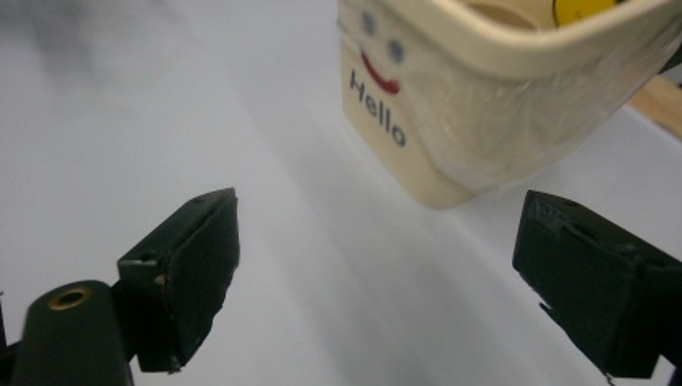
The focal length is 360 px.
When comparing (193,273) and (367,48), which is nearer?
(193,273)

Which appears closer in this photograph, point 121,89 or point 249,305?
point 249,305

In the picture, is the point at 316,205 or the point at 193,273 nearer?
the point at 193,273

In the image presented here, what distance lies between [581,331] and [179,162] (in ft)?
0.930

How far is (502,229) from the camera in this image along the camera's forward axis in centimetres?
25.8

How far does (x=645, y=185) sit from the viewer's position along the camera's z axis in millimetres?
280

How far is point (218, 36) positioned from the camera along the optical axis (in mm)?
367

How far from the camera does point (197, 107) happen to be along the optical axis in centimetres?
31.6

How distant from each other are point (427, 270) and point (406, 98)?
0.115 meters

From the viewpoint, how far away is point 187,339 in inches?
2.68

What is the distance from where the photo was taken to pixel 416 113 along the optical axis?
0.671ft

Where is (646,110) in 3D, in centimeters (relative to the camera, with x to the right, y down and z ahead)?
(30.0, -8.1, 34.6)

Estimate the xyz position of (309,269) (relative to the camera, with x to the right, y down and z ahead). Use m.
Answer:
(-0.021, 0.052, 0.241)

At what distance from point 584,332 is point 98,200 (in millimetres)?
303

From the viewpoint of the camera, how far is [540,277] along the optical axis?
81mm

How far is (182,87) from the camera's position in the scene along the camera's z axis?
0.328 meters

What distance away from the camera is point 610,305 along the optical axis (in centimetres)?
6.4

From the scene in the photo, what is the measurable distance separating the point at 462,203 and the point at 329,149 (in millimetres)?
113

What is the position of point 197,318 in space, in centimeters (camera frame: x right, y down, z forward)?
(-2.9, 2.5, 7.2)

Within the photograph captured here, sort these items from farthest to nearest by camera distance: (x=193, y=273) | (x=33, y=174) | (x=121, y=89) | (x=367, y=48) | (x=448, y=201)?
(x=121, y=89), (x=33, y=174), (x=448, y=201), (x=367, y=48), (x=193, y=273)

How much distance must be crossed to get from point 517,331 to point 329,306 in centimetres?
11.9

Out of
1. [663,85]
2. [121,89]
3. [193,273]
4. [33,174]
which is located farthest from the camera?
[663,85]

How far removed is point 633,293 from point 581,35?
0.396 feet
